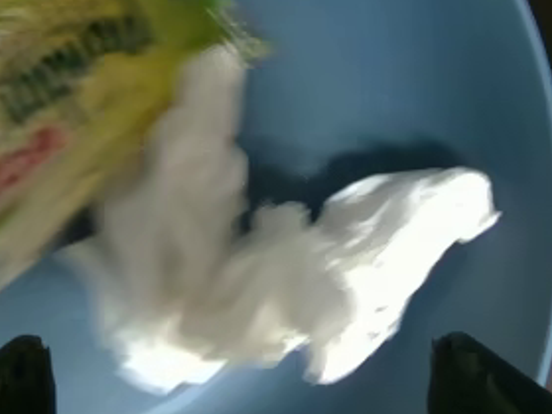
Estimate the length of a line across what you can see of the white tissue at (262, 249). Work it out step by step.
Physical size ≈ 6.6 cm
Edges: (138, 168), (390, 333)
Size in pixels = √((390 - 138)² + (333 - 168)²) = 301 px
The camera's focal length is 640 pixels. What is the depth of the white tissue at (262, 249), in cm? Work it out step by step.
Depth = focal length · physical size / size in pixels = 640 · 6.6 / 301 = 14.0 cm
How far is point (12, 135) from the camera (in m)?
0.136
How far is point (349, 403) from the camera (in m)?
0.147
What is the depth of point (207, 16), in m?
0.149
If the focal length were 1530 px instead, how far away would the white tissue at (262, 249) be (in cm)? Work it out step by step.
Depth = focal length · physical size / size in pixels = 1530 · 6.6 / 301 = 33.5 cm
